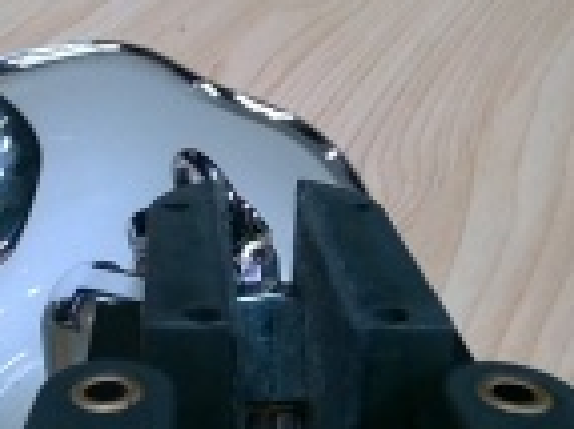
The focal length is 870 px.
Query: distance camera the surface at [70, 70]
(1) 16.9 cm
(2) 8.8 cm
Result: (1) 16.9 cm
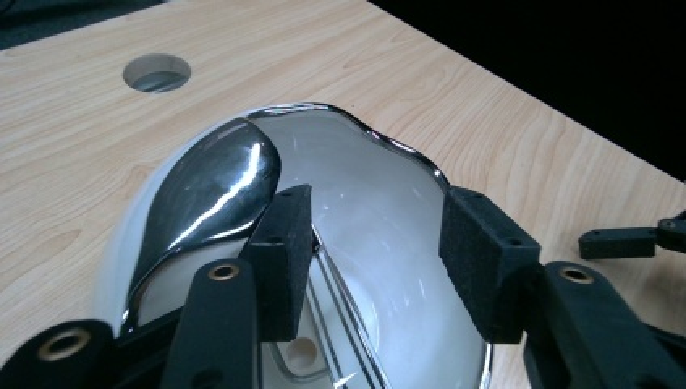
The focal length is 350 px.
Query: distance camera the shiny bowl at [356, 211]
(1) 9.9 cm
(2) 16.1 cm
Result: (2) 16.1 cm
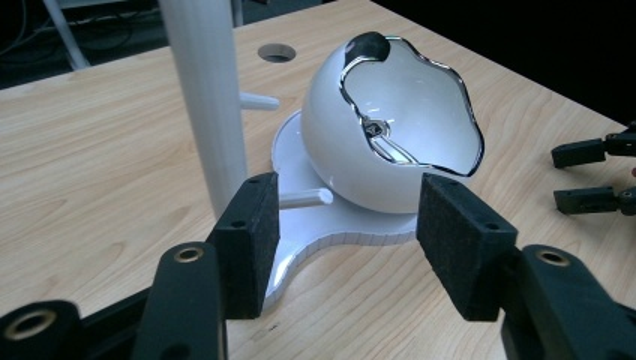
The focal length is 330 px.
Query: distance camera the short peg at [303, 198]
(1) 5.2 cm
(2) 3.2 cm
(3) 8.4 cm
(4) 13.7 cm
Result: (4) 13.7 cm
